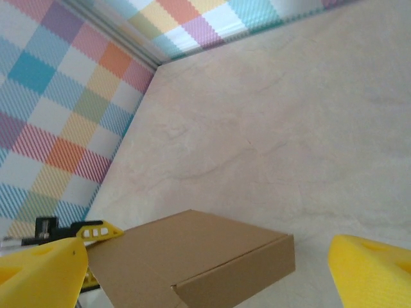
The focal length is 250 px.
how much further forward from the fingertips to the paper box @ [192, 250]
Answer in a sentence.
It's 12.1 centimeters.

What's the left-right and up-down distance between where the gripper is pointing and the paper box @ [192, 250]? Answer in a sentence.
That's 1.2 centimeters to the left and 13.0 centimeters down.

